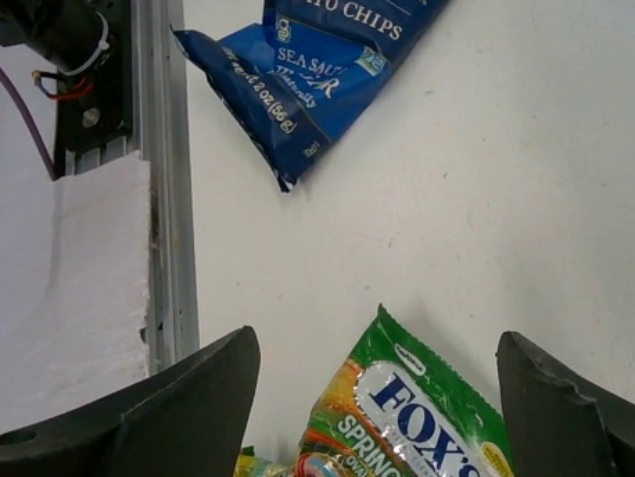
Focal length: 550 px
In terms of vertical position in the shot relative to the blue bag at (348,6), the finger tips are further down.
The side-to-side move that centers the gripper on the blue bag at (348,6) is 3.1 cm left.
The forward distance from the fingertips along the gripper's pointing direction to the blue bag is 29.8 cm.
